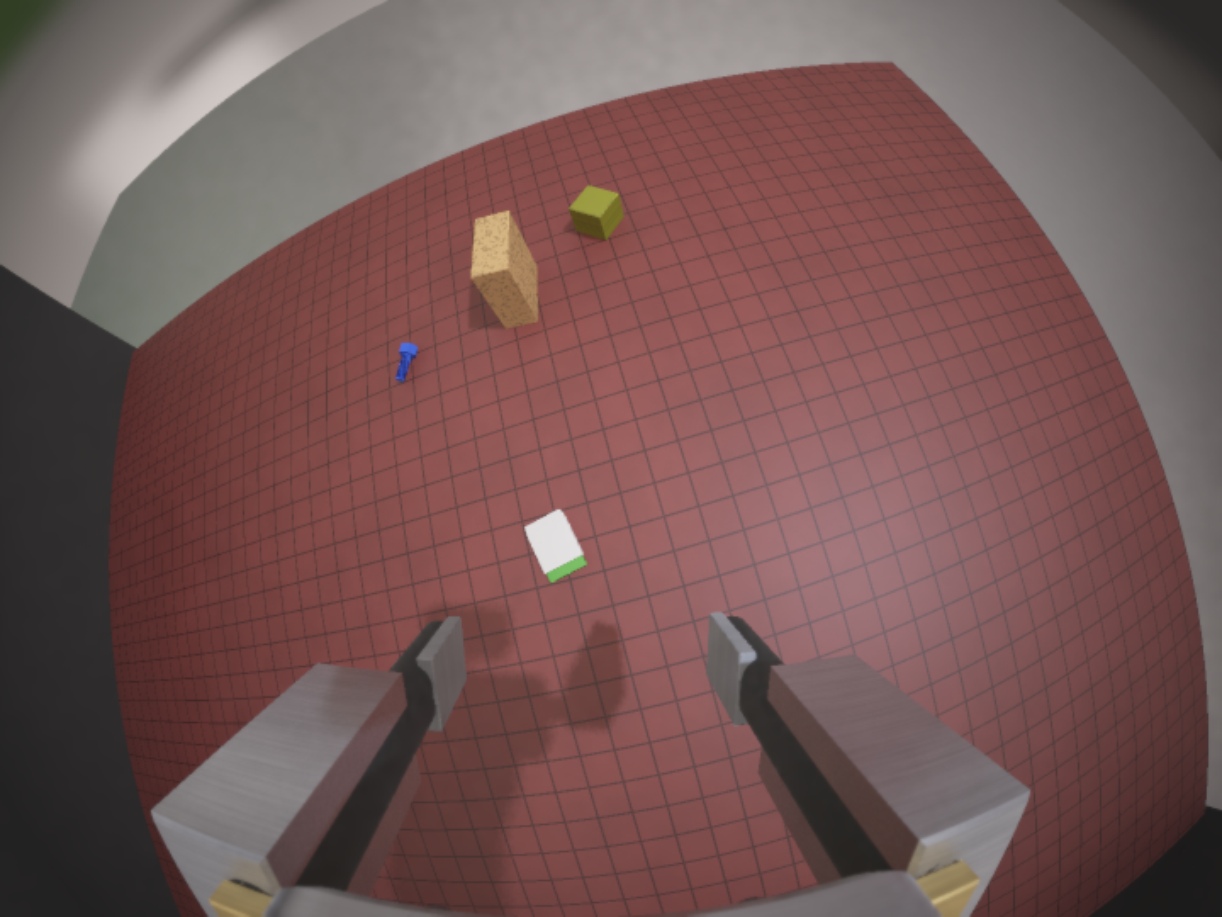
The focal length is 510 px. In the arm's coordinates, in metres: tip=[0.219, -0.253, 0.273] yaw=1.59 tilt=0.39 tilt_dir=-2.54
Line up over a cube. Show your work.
Cube: pixel (596, 213)
Where the gripper would land: (644, 625)
Gap right in the image ≈ -0.022 m
Gap up in the image ≈ 0.341 m
Image right, in the arm's axes = (cos(yaw), sin(yaw)) = (cos(1.59), sin(1.59)) = (-0.019, 1.000)
Image up, in the arm's axes = (-sin(yaw), cos(yaw)) = (-1.000, -0.019)
Move = gap right × image right + gap up × image up = -0.022 × (-0.019, 1.000) + 0.341 × (-1.000, -0.019) = (-0.341, -0.028) m
New position = tip + move = (0.219, -0.253) + (-0.341, -0.028) = (-0.122, -0.281) m
Distance to move = √((-0.341)² + (-0.028)²) = 0.342 m
Lined up before the move (within 0.02 m)? 0.342 ≥ 0.02, so no
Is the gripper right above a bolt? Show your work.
Bolt: pixel (406, 360)
Where the gripper would land: (644, 625)
Gap right in the image ≈ -0.207 m
Gap up in the image ≈ 0.229 m
Image right, in the arm's axes = (cos(yaw), sin(yaw)) = (cos(1.59), sin(1.59)) = (-0.019, 1.000)
Image up, in the arm's axes = (-sin(yaw), cos(yaw)) = (-1.000, -0.019)
Move = gap right × image right + gap up × image up = -0.207 × (-0.019, 1.000) + 0.229 × (-1.000, -0.019) = (-0.225, -0.211) m
New position = tip + move = (0.219, -0.253) + (-0.225, -0.211) = (-0.006, -0.464) m
Distance to move = √((-0.225)² + (-0.211)²) = 0.308 m
Lined up (within 0.02 m)? 0.308 ≥ 0.02, so no
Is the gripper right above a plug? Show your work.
Plug: pixel (555, 545)
Where the gripper would land: (644, 625)
Gap right in the image ≈ -0.062 m
Gap up in the image ≈ 0.059 m
Image right, in the arm's axes = (cos(yaw), sin(yaw)) = (cos(1.59), sin(1.59)) = (-0.019, 1.000)
Image up, in the arm's axes = (-sin(yaw), cos(yaw)) = (-1.000, -0.019)
Move = gap right × image right + gap up × image up = -0.062 × (-0.019, 1.000) + 0.059 × (-1.000, -0.019) = (-0.058, -0.063) m
New position = tip + move = (0.219, -0.253) + (-0.058, -0.063) = (0.161, -0.316) m
Distance to move = √((-0.058)² + (-0.063)²) = 0.086 m
Lined up (within 0.02 m)? 0.086 ≥ 0.02, so no
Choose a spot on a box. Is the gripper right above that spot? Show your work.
Box: pixel (504, 270)
Where the gripper would land: (644, 625)
Gap right in the image ≈ -0.084 m
Gap up in the image ≈ 0.253 m
Image right, in the arm's axes = (cos(yaw), sin(yaw)) = (cos(1.59), sin(1.59)) = (-0.019, 1.000)
Image up, in the arm's axes = (-sin(yaw), cos(yaw)) = (-1.000, -0.019)
Move = gap right × image right + gap up × image up = -0.084 × (-0.019, 1.000) + 0.253 × (-1.000, -0.019) = (-0.251, -0.089) m
New position = tip + move = (0.219, -0.253) + (-0.251, -0.089) = (-0.032, -0.342) m
Distance to move = √((-0.251)² + (-0.089)²) = 0.266 m
Lined up (within 0.02 m)? 0.266 ≥ 0.02, so no
